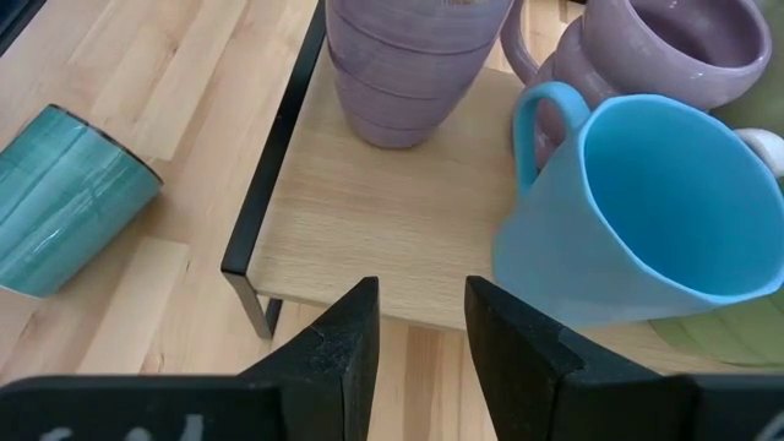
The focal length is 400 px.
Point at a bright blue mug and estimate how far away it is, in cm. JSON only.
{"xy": [641, 237], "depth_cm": 20.8}
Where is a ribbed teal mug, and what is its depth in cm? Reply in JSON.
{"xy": [77, 184], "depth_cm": 27.2}
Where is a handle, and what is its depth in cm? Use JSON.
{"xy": [559, 92], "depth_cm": 17.9}
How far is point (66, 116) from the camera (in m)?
0.276
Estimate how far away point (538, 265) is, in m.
0.186
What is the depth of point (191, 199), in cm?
36.6
